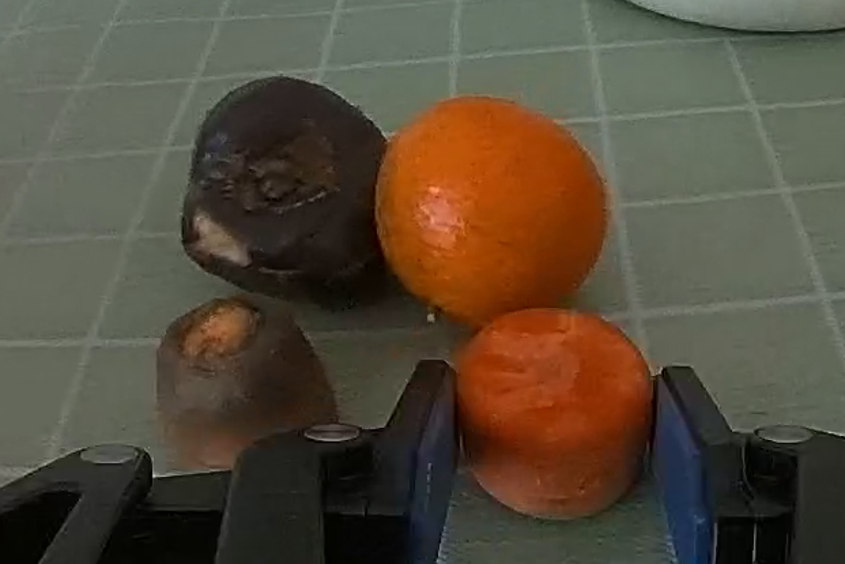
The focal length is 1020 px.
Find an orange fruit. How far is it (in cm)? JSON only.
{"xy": [493, 210], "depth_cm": 17.3}
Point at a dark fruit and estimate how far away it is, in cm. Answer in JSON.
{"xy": [244, 375], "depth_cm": 15.7}
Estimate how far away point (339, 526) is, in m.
0.096
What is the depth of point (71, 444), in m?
0.175
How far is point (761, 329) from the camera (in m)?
0.194
